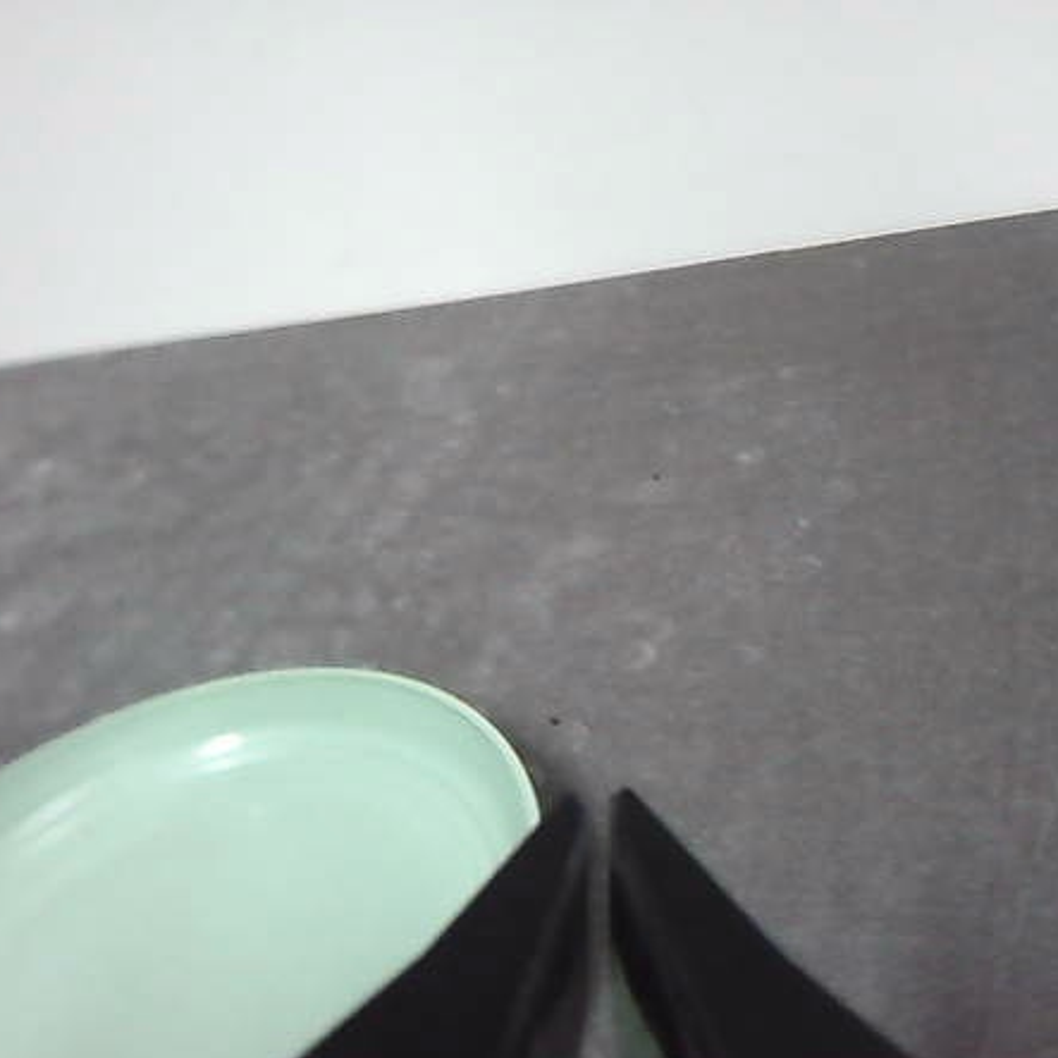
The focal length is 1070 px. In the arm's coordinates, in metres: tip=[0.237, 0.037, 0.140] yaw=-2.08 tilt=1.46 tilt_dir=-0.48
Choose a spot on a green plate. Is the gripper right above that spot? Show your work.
Green plate: pixel (168, 908)
Where the gripper would land: below the image
Offset right in the image ≈ -0.149 m
Offset up in the image ≈ 0.128 m
Image right, in the arm's axes = (cos(yaw), sin(yaw)) = (cos(-2.08), sin(-2.08)) = (-0.487, -0.873)
Image up, in the arm's axes = (-sin(yaw), cos(yaw)) = (0.873, -0.487)
Move = offset right * image right + offset up * image up = -0.149 * (-0.487, -0.873) + 0.128 * (0.873, -0.487) = (0.184, 0.068) m
Goal = tip + move = (0.237, 0.037) + (0.184, 0.068) = (0.421, 0.105) m
Length of the move = sqrt(0.184^2 + 0.068^2) = 0.196 m
Lined up (within 0.02 m)? 0.196 >= 0.02, so no
